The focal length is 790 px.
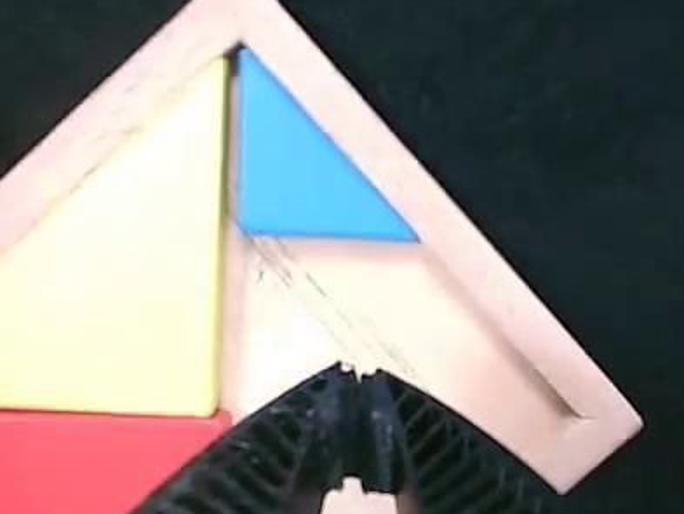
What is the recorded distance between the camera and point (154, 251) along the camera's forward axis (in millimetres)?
158

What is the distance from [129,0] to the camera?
0.155m

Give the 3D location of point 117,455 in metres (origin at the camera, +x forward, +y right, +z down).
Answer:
(0.161, -0.045, 0.040)

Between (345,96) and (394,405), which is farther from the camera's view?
(345,96)

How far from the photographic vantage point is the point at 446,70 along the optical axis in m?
0.157

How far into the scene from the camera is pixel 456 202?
0.160 m

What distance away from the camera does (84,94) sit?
0.157 metres

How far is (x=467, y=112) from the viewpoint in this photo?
158mm

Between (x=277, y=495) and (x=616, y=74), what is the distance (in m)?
0.108

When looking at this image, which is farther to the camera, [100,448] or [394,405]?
[100,448]

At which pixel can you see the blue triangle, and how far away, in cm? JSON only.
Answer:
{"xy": [296, 169], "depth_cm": 15.7}

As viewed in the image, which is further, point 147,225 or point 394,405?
point 147,225

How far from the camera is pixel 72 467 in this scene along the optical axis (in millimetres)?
161

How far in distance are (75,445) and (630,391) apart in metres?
0.115

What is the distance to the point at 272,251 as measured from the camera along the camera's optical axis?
0.527 feet

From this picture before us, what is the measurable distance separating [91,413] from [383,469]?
7.4 centimetres

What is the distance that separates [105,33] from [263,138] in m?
0.035

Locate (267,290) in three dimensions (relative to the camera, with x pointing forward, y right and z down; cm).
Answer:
(16.1, -1.5, 0.7)
